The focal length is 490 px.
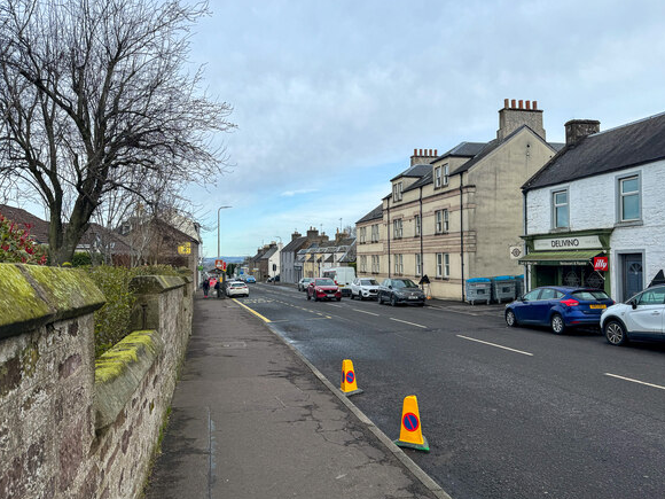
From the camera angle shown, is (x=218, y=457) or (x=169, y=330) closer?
(x=218, y=457)

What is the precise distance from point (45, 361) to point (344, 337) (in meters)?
13.8

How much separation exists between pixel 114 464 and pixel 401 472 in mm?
2927

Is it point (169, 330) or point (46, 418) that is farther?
point (169, 330)

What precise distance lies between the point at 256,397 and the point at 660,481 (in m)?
5.46

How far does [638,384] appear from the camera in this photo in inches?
338

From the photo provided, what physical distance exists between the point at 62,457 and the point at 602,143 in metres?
25.1

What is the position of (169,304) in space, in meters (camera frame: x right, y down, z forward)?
(-2.50, 0.84, 7.60)

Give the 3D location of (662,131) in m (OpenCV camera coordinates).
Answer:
(13.00, -4.65, 19.32)

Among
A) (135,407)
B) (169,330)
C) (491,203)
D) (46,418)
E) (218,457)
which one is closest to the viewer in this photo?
(46,418)

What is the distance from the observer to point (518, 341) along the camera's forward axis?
46.5ft

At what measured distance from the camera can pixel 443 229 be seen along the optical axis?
3358 centimetres

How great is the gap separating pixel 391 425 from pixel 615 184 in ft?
56.5

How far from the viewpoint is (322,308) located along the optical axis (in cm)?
2893

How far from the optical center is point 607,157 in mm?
20869

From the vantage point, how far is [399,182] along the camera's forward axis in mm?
41037

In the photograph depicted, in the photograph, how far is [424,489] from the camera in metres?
4.64

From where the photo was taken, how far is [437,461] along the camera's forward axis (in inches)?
217

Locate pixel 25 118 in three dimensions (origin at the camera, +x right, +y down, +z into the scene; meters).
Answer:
(-5.32, -2.27, 8.69)

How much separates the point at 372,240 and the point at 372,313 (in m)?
24.4

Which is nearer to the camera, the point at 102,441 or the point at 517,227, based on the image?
the point at 102,441

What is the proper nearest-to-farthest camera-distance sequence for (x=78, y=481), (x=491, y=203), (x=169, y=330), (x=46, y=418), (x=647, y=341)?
(x=46, y=418)
(x=78, y=481)
(x=169, y=330)
(x=647, y=341)
(x=491, y=203)

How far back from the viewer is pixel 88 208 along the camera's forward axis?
10463mm
